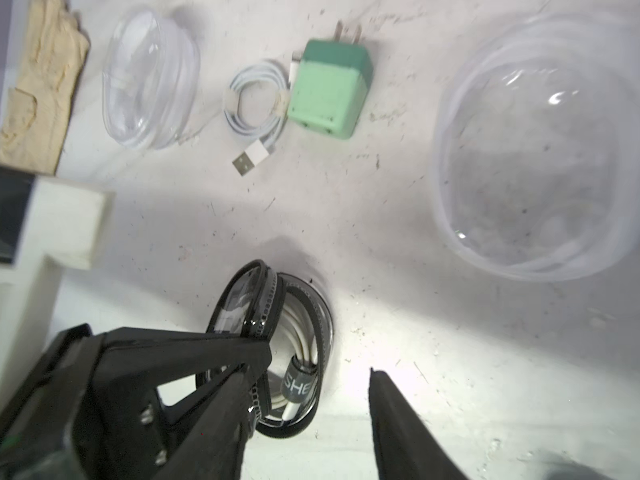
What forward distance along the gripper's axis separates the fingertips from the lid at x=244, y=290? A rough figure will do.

8 centimetres

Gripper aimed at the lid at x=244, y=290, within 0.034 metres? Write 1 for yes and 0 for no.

0

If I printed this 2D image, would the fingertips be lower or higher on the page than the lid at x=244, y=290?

lower

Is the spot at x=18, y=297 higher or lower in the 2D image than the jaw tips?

higher

